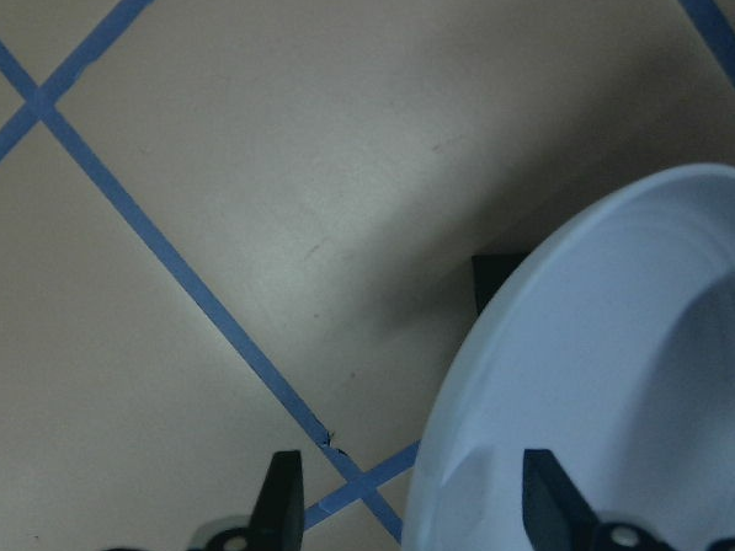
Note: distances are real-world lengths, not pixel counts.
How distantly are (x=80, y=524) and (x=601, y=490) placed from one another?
10.66 inches

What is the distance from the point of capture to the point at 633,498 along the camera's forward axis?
22.5cm

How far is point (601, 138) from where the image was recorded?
226 millimetres

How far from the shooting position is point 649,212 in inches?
7.12

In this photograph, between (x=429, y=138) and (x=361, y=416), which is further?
(x=361, y=416)

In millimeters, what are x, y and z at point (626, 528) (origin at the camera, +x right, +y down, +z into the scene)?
(50, 49, 110)

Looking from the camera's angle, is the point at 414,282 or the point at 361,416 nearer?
the point at 414,282

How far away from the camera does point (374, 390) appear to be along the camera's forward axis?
0.268 meters

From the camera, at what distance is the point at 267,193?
25.1 cm

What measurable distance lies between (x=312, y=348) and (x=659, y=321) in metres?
0.146

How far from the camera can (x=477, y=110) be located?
0.754 feet

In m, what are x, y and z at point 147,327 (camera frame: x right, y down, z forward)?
(-0.107, 0.025, 0.276)

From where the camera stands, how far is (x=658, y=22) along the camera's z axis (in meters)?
0.213

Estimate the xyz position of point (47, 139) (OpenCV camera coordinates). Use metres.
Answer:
(-0.145, -0.062, 0.258)

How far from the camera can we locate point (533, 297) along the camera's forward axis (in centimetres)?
17.4

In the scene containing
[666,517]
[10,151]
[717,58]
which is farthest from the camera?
[10,151]

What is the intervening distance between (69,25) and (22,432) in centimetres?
20.7

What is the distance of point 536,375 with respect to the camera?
183mm

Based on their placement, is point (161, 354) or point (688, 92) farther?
point (161, 354)

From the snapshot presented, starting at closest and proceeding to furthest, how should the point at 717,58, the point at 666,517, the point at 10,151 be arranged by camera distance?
1. the point at 717,58
2. the point at 666,517
3. the point at 10,151

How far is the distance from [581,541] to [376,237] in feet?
0.518

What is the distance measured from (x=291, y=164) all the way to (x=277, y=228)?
2.9cm

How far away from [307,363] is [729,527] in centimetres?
19.3
